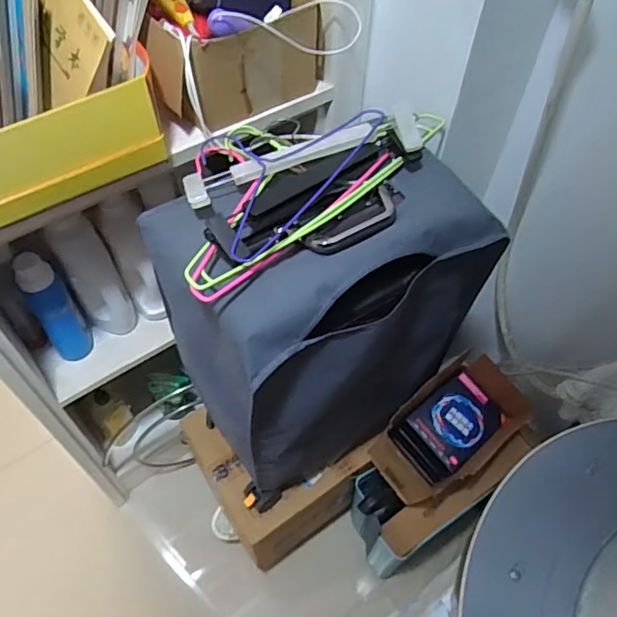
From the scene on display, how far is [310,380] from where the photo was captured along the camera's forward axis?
664mm

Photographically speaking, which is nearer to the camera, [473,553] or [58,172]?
[473,553]

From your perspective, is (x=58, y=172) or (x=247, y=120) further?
(x=247, y=120)

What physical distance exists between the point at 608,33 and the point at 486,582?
0.690 m

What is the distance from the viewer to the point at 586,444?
53.6cm

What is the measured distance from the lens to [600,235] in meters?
0.818

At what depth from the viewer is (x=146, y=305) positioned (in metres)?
1.022

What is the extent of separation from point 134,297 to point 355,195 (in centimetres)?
52.9

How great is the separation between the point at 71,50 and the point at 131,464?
916 millimetres

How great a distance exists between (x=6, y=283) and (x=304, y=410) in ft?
1.793

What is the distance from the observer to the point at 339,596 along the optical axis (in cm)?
175.9

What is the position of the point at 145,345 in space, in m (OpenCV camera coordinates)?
(-0.307, 0.070, 1.025)

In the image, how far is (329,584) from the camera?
1791mm

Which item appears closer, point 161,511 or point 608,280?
point 608,280

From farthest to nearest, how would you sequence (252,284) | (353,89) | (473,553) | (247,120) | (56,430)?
(56,430) > (353,89) > (247,120) > (252,284) > (473,553)

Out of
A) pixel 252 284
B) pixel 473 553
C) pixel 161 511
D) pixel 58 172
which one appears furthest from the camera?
pixel 161 511

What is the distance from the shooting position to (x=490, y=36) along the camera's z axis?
73.5cm

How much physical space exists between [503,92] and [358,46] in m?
0.231

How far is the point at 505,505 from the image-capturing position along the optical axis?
49.6cm

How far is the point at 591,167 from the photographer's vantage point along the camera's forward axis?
0.794 meters

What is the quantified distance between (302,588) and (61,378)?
1.287 m

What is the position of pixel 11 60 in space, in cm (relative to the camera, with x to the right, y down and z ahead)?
(-33.3, -27.8, 60.8)

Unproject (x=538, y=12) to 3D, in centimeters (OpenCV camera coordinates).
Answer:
(30.5, -39.3, 72.3)
